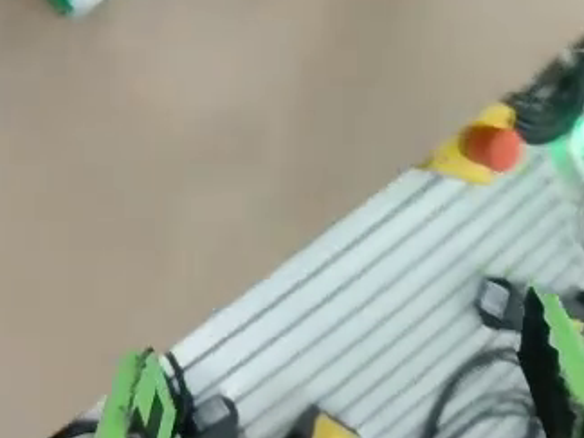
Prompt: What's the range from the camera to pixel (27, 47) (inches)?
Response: Its depth is about 12.0 in.

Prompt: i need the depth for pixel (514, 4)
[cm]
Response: It's about 42.9 cm away.

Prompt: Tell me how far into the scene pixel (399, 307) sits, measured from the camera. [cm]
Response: Maybe 62.8 cm.

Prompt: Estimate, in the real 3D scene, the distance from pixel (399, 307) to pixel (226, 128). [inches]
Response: It comes to 12.9 in.

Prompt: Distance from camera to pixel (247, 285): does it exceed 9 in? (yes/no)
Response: yes

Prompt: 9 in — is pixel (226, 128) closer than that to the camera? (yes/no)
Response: no

